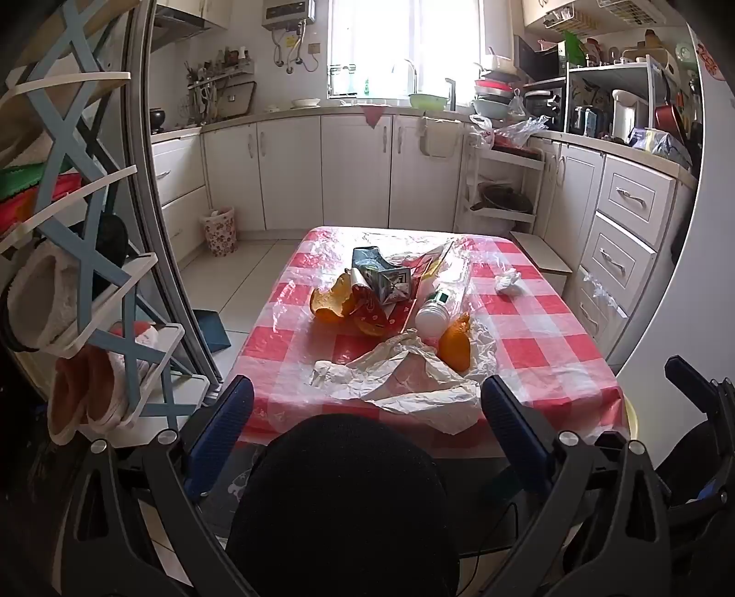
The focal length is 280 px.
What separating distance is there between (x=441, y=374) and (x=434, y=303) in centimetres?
9.5

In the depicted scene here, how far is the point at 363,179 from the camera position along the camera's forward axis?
1.411 m

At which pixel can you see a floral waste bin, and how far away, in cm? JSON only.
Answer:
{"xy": [219, 230], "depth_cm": 141.3}

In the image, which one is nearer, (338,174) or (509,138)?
(509,138)

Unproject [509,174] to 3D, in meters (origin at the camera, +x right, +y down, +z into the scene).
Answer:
(0.769, -0.669, 1.277)

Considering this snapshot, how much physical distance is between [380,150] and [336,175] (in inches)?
10.64

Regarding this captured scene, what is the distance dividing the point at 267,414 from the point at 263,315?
0.162 meters

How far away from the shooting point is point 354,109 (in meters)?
1.197

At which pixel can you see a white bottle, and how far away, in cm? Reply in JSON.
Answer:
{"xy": [434, 315], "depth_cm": 32.3}

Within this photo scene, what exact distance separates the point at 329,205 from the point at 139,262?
49.02 inches

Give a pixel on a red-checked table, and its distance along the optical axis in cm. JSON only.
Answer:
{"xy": [542, 358], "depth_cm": 31.1}

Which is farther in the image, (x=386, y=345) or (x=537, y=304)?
(x=537, y=304)

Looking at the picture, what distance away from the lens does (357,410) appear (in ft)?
0.830

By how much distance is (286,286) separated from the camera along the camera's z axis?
44.4 cm

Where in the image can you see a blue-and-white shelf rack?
(92, 257)

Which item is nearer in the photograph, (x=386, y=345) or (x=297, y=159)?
(x=386, y=345)

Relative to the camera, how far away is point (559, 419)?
244mm

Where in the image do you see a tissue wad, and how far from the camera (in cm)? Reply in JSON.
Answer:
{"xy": [508, 280], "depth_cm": 45.0}

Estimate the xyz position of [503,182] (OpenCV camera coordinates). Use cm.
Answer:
(73.5, -62.6, 130.0)

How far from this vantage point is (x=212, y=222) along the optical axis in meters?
1.376

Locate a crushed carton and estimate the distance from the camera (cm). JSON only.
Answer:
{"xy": [381, 276], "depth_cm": 33.4}

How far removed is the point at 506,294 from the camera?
44.0 cm

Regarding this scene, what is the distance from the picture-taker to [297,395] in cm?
26.8
